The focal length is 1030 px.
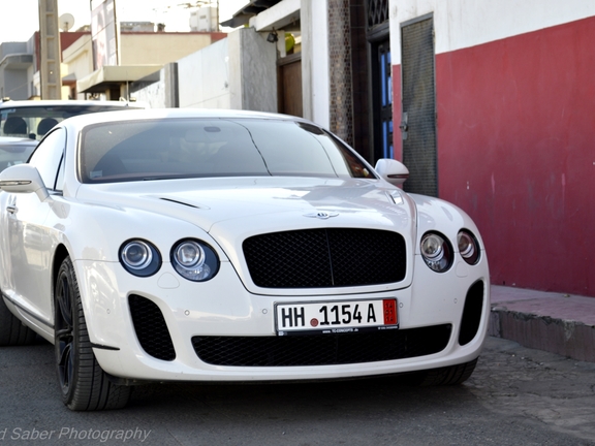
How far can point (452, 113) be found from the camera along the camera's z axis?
9.45 metres

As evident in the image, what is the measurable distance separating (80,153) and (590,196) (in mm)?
3746

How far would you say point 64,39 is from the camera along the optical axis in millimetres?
51431

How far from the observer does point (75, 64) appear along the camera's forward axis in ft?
147

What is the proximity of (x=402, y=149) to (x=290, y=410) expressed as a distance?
6423 mm

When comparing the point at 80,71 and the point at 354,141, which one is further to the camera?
the point at 80,71

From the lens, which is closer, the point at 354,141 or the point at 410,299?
the point at 410,299

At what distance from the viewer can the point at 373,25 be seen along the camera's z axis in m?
12.6

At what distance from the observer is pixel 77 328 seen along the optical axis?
4529 mm

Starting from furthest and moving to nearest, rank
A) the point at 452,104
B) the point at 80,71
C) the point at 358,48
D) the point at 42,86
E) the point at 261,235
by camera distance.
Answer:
the point at 80,71 → the point at 42,86 → the point at 358,48 → the point at 452,104 → the point at 261,235

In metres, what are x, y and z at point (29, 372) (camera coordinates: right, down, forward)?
(-1.52, 0.85, 5.85)

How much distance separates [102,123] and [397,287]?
218 cm

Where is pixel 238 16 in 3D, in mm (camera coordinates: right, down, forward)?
(-1019, -3554, 17713)

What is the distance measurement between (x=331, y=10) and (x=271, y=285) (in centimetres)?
918

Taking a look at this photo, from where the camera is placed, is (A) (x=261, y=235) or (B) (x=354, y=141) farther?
(B) (x=354, y=141)

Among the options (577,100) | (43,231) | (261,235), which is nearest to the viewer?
(261,235)

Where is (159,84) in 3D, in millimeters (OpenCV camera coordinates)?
(-3220, -3244, 24090)

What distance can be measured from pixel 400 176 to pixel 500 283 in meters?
3.10

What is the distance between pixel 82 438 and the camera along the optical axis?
168 inches

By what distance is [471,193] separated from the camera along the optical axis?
9.11m

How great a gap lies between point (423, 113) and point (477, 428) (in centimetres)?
626

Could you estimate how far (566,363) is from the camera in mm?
5900

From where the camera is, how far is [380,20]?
40.6 ft
